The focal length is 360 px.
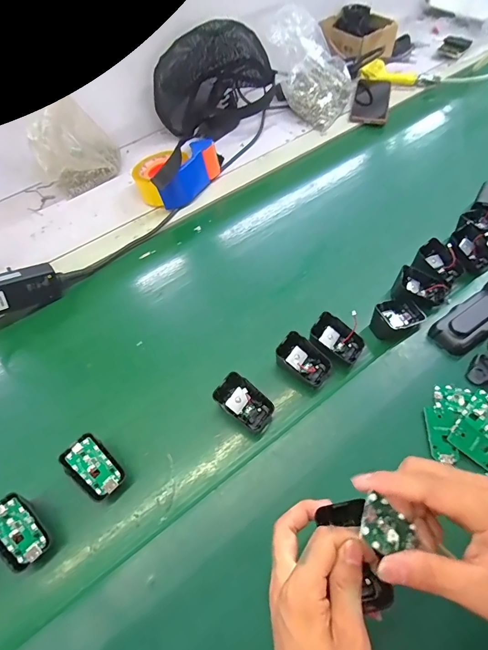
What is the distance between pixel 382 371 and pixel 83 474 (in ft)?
1.221

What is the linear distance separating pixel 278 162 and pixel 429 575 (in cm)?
70.4

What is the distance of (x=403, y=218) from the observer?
1.093 meters

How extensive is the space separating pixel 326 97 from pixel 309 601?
0.840m

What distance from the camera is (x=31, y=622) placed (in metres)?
0.343

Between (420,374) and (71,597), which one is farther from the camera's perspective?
(420,374)

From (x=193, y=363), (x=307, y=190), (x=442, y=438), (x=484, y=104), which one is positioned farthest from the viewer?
(x=484, y=104)

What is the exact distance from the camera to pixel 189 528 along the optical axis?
37.1 centimetres

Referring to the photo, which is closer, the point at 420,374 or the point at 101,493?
the point at 101,493

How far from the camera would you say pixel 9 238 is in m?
0.652

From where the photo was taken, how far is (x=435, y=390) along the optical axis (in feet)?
1.455

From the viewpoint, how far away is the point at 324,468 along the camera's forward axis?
40.4 centimetres

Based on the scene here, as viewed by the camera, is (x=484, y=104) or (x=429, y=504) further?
(x=484, y=104)

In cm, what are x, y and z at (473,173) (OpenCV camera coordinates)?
(60.1, -39.7, 94.6)

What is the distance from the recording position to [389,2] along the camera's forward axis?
107.4 centimetres

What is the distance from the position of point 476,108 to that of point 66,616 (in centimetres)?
122.5

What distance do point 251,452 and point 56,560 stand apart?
0.228 metres

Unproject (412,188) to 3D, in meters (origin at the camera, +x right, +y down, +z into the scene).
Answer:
(0.481, -0.393, 1.033)

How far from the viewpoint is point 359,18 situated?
2.876 feet

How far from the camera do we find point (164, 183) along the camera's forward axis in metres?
0.591

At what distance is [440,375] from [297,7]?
135.2 centimetres

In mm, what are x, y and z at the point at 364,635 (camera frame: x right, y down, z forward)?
(75, 193, 224)

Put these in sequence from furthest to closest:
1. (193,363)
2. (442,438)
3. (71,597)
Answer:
(193,363) → (442,438) → (71,597)
